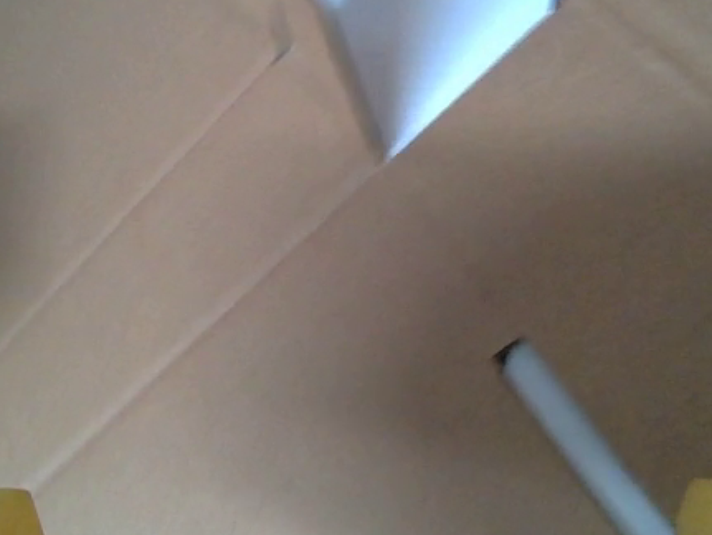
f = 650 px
[request] Tell me how far into the scene the V-shaped notch at pixel [443, 25] sits, measured from the camera. (Unit: meters) No need to be exact. Number only.
[reply] 0.15
[request] How far would I have to move to get from the V-shaped notch at pixel [443, 25] to pixel [653, 487] in a straight line in meters? No need to be exact. Number only.
[reply] 0.11
[request] What's the as-the-crow-flies distance from pixel [199, 56] to the slit at pixel [592, 471] in meters? No need to be exact. Number only.
[reply] 0.16
[request] depth from camera for the slit at pixel [592, 471]
(Unit: meters) No need to be exact. Number only.
[reply] 0.11
[request] In this image, which is closer: pixel [362, 238] or pixel [664, 253]?
[reply] pixel [664, 253]
[request] Straight-line distance, pixel [362, 238] to pixel [311, 530] in meters? No need to be exact. Number only.
[reply] 0.06
